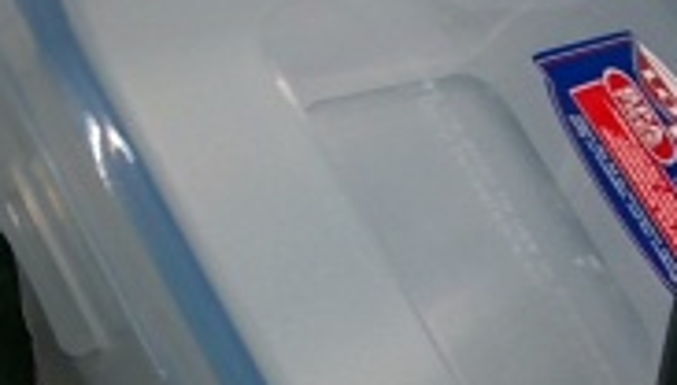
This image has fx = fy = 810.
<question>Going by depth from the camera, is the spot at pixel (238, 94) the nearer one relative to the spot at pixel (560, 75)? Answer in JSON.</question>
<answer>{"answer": true}</answer>
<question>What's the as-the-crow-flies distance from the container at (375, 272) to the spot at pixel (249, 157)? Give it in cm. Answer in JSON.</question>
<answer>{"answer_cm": 1.9}</answer>
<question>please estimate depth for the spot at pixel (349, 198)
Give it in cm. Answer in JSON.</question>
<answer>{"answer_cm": 9.2}</answer>
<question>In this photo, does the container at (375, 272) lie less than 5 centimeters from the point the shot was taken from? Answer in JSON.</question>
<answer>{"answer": false}</answer>
